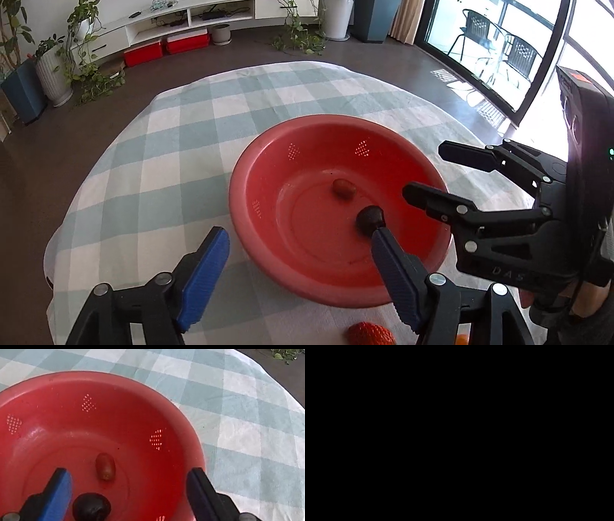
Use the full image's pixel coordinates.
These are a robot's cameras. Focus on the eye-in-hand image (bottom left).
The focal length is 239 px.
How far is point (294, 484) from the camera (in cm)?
20.3
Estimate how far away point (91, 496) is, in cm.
17.3
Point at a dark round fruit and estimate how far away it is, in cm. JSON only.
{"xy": [91, 509], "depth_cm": 16.5}
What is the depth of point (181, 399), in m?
0.30
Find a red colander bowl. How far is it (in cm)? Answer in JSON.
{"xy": [49, 422], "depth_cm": 23.4}
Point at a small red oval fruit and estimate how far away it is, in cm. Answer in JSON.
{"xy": [105, 467], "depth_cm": 20.3}
